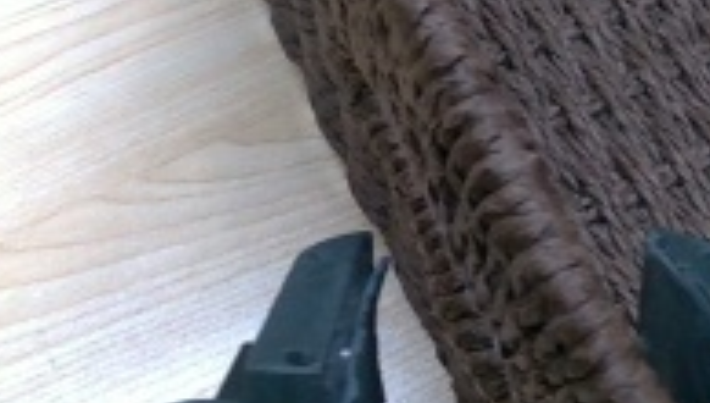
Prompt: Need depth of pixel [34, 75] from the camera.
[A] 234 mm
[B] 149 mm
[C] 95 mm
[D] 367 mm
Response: A

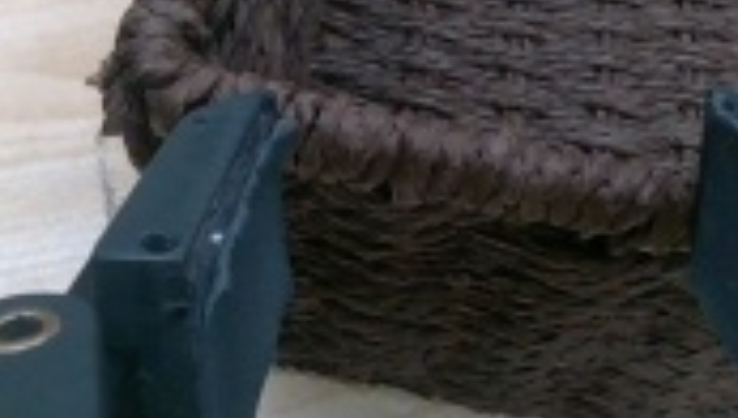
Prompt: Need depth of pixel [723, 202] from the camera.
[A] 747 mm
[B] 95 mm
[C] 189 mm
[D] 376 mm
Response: B

